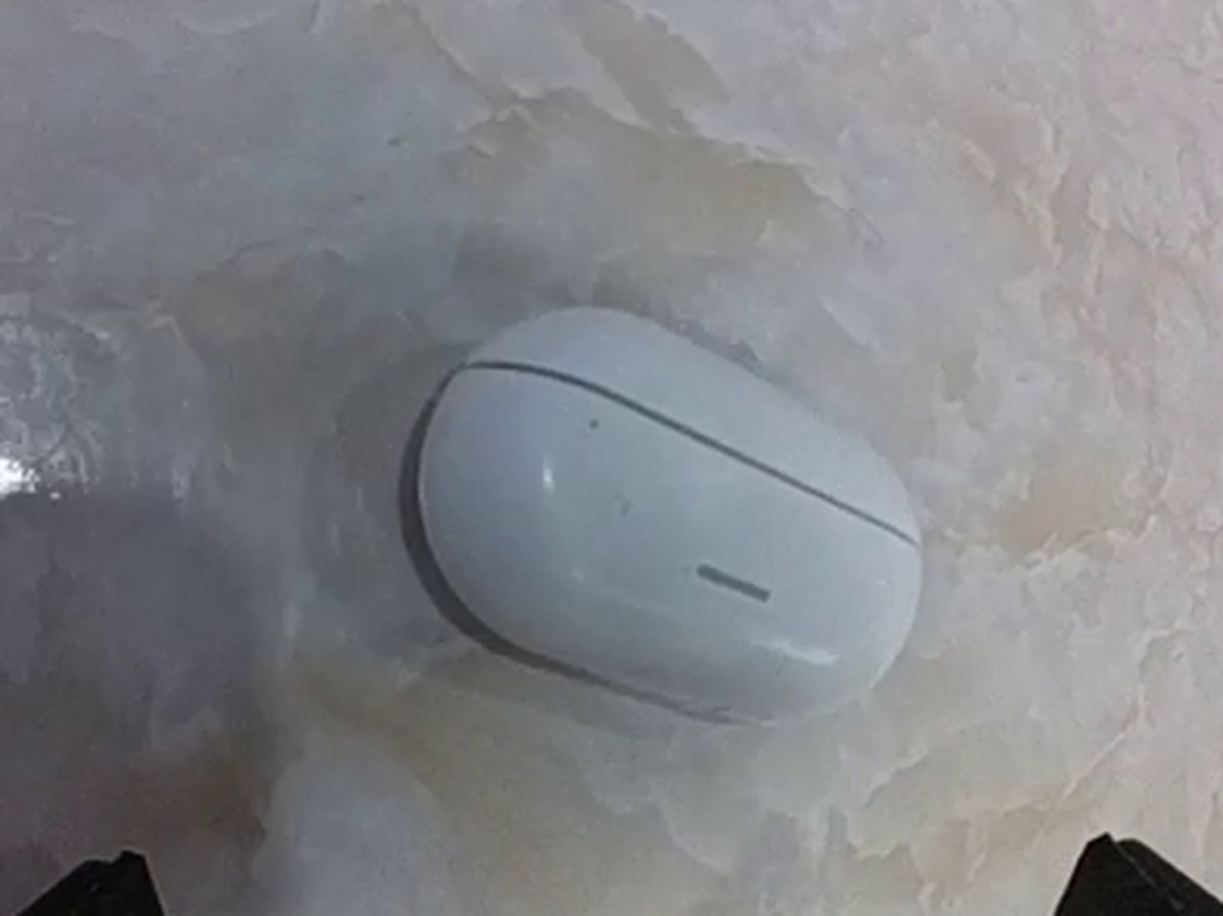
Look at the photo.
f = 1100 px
**From this photo, how wide is the white charging case, in cm?**
4.0 centimetres

**Estimate depth: the white charging case. Measure in cm.**
11.4 centimetres

